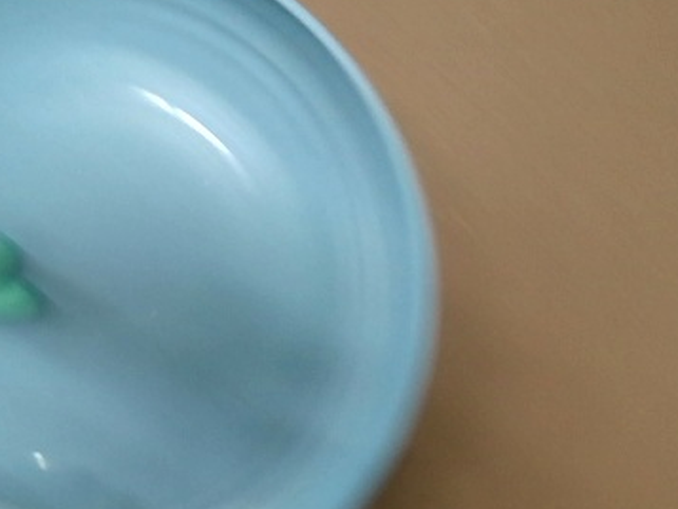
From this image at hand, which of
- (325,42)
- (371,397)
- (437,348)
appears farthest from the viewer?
(437,348)

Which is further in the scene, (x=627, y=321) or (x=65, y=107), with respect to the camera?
(x=627, y=321)

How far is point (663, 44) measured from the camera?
221mm

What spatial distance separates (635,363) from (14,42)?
204 millimetres

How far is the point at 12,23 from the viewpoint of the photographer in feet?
0.622

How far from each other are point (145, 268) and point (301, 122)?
0.062 meters

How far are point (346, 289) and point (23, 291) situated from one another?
0.309 feet

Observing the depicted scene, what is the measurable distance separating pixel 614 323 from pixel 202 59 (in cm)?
14.5

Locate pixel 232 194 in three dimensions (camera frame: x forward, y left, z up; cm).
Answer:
(20.9, 3.1, 1.7)

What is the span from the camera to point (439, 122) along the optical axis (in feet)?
0.715

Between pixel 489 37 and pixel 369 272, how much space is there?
7.5 centimetres

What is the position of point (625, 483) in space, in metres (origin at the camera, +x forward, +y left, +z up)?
(0.241, -0.091, -0.073)

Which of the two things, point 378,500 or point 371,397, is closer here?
point 371,397

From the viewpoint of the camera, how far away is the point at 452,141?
219 millimetres

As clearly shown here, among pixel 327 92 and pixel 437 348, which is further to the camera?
pixel 437 348

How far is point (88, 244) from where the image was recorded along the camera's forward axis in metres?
0.208

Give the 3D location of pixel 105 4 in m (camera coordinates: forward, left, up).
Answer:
(0.191, 0.062, 0.066)

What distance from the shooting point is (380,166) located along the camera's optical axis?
0.642 ft

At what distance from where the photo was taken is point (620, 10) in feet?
0.715

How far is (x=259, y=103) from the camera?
0.204 meters

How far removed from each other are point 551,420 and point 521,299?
1.60 inches

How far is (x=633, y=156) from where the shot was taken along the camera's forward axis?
0.738 feet

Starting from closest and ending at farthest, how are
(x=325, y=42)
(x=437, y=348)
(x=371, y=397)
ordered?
(x=325, y=42) → (x=371, y=397) → (x=437, y=348)
